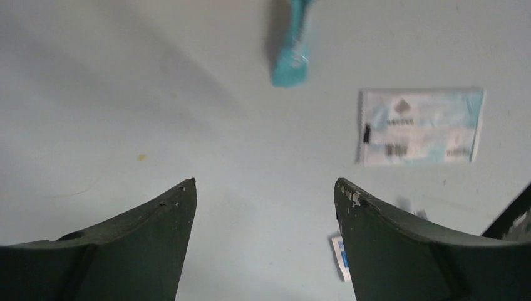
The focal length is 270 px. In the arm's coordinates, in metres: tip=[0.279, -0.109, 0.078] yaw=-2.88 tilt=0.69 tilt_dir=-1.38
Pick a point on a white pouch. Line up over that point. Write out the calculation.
White pouch: pixel (419, 125)
Where the gripper would land: (260, 159)
Error right in the image ≈ 0.130 m
Error up in the image ≈ 0.025 m
Image right, in the arm's axes = (cos(yaw), sin(yaw)) = (cos(-2.88), sin(-2.88)) = (-0.966, -0.259)
Image up, in the arm's axes = (-sin(yaw), cos(yaw)) = (0.259, -0.966)
Move = error right × image right + error up × image up = 0.130 × (-0.966, -0.259) + 0.025 × (0.259, -0.966) = (-0.119, -0.058) m
Target = tip + move = (0.279, -0.109) + (-0.119, -0.058) = (0.160, -0.167) m
Distance to move = √((-0.119)² + (-0.058)²) = 0.132 m
Lined up to begin with (within 0.02 m)? 0.132 ≥ 0.02, so no
